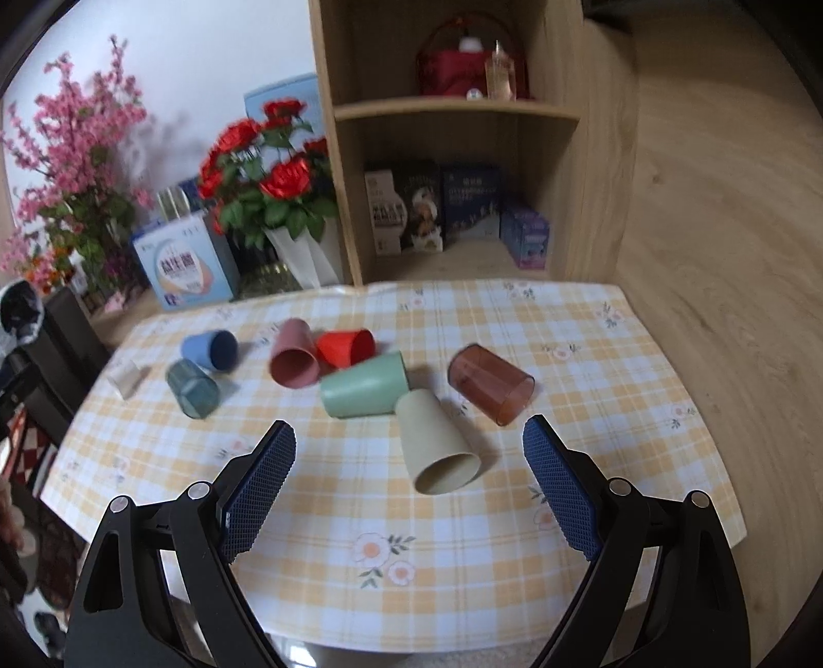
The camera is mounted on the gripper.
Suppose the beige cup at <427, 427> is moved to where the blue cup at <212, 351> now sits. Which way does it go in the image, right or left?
left

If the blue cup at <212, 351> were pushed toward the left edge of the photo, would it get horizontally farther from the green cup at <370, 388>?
yes

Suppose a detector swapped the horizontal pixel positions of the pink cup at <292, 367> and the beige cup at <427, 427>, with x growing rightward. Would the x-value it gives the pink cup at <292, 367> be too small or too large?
too large

